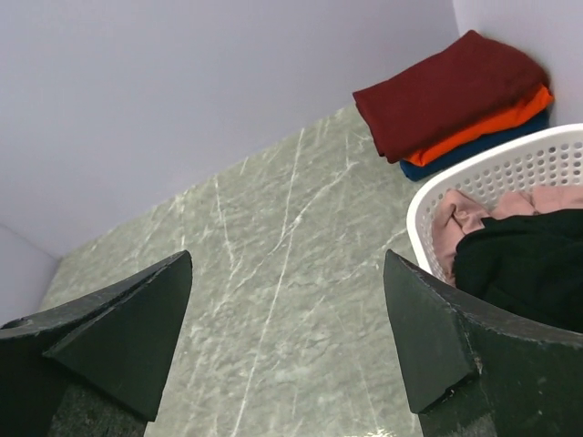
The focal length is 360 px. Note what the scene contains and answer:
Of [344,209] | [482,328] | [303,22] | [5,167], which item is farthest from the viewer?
[5,167]

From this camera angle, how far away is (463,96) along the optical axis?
513 millimetres

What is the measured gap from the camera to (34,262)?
3.212 feet

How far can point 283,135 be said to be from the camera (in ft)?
2.689

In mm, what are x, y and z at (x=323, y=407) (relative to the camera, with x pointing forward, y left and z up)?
(411, -29, -220)

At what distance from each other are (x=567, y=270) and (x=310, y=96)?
23.07 inches

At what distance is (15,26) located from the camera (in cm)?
61.9

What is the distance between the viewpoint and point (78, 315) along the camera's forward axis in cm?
8.2

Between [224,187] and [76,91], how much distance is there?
1.143 ft

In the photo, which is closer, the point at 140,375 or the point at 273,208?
the point at 140,375

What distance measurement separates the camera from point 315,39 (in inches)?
26.80

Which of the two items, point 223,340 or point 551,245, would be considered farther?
point 223,340

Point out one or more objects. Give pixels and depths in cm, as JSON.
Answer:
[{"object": "white perforated plastic basket", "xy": [510, 159], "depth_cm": 40.8}]

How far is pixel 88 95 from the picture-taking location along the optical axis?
2.352 feet

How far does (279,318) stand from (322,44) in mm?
515

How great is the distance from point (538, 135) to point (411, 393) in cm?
39.4

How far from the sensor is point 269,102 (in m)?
0.762

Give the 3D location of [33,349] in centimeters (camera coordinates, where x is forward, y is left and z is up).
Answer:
(6.2, 4.7, -2.3)
